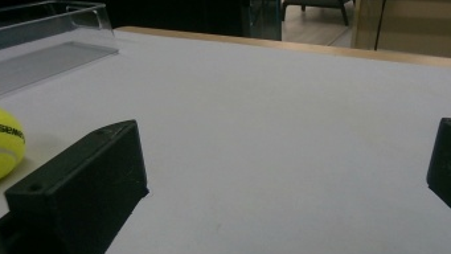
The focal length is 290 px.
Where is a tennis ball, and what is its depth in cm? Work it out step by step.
Location: (3, 128)
Opposite edges: (5, 110), (5, 175)
Span in the image = 175 − 110 = 65 px
Real span ≈ 5.2 cm
Depth = focal length × real span ÷ span in the image = 290 × 5.2 ÷ 65 = 23.2 cm
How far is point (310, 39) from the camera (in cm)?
285.0
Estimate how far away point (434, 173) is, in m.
0.087
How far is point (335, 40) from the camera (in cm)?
274.2
